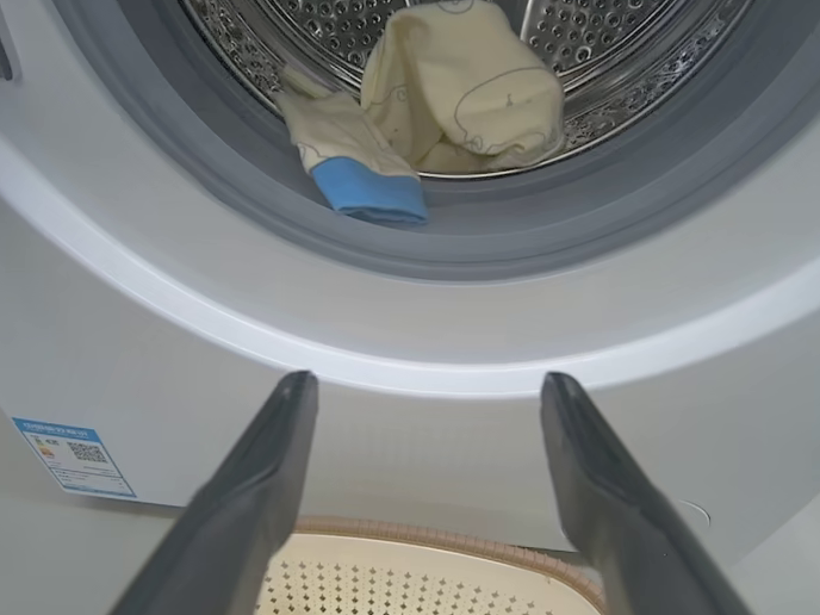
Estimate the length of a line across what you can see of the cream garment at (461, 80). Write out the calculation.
True size ≈ 9.9 cm
Edges: (461, 0), (461, 172)
Size in the image = 172 - 0 = 172 px
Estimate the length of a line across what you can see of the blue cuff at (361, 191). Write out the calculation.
True size ≈ 6.1 cm
Edges: (312, 176), (425, 210)
Size in the image = sqrt((425 - 312)^2 + (210 - 176)^2) = 118 px
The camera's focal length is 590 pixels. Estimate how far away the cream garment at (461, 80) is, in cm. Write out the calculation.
Distance = focal length * true size / size in the image = 590 * 9.9 / 172 = 34.0 cm
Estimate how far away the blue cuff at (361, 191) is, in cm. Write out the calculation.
Distance = focal length * true size / size in the image = 590 * 6.1 / 118 = 30.5 cm
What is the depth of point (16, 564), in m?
0.465
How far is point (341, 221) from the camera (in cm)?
29.0
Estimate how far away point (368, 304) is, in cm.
32.3
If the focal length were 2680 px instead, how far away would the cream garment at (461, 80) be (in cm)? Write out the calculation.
Distance = focal length * true size / size in the image = 2680 * 9.9 / 172 = 154.3 cm
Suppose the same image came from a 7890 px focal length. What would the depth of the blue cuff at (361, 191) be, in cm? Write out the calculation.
Distance = focal length * true size / size in the image = 7890 * 6.1 / 118 = 407.9 cm
